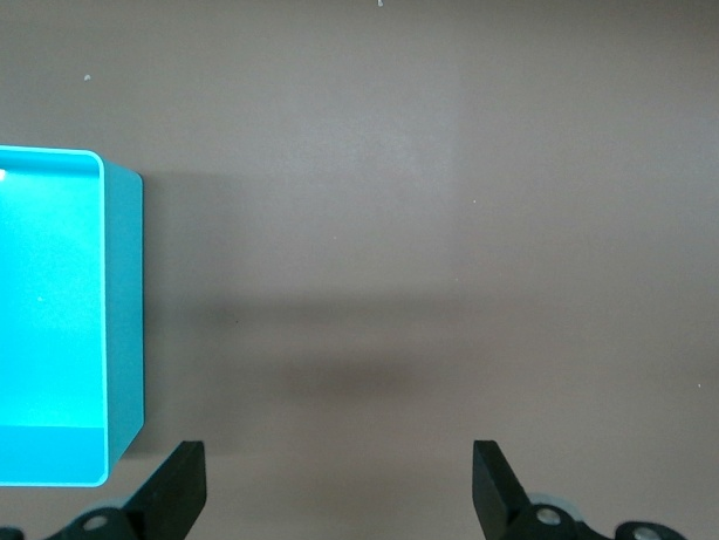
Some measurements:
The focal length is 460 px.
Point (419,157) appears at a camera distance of 509 millimetres.
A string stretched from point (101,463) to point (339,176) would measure 396 millimetres.
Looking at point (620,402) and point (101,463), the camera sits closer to point (101,463).
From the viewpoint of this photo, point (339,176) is 510 millimetres away.
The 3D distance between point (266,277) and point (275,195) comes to 94 millimetres.
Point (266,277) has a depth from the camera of 523 millimetres.
